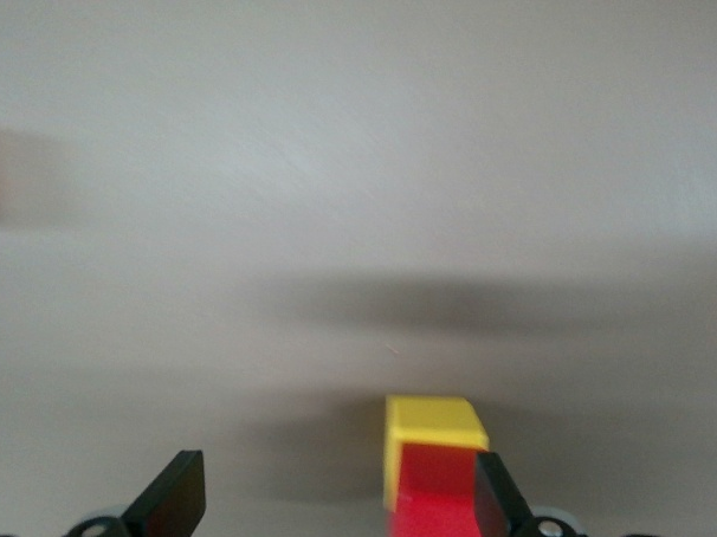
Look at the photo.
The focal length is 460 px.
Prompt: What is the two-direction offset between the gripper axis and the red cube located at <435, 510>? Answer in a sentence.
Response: It's 4.1 cm right and 4.4 cm down in the gripper's frame.

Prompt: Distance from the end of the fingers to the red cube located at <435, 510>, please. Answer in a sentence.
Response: From the fingertips, the distance to the red cube located at <435, 510> comes to 7.4 cm.

